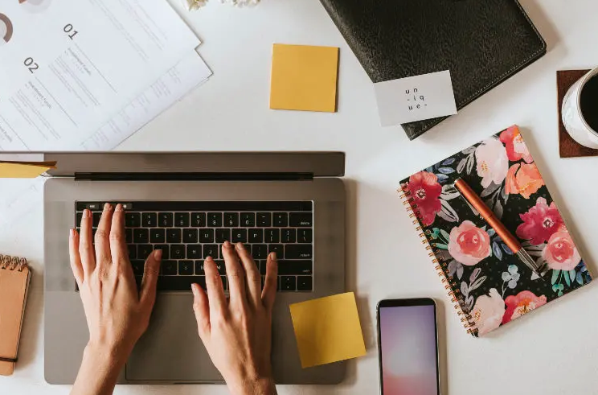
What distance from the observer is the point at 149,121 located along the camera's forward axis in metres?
0.76

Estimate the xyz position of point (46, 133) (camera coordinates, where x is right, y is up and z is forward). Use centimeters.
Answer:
(-40, 10, 76)

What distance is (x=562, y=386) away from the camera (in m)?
0.76

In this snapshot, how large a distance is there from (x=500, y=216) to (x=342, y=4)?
40cm

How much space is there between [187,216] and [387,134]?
0.34 meters

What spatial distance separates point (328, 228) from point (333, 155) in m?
0.11

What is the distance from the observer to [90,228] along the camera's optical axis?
29.2 inches

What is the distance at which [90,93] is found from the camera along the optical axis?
2.47ft

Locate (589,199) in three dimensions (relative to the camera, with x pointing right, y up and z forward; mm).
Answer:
(458, -2, 757)

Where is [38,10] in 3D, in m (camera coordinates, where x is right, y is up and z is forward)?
(-0.41, 0.29, 0.75)

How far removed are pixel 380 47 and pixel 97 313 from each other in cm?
59

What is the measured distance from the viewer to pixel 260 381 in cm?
72

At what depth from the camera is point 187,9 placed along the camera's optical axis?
715 millimetres

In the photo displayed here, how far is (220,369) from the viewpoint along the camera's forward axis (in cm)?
74

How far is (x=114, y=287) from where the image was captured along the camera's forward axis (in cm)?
74

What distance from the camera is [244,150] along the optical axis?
755mm

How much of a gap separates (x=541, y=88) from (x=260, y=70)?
17.3 inches

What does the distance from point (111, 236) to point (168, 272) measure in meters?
0.10
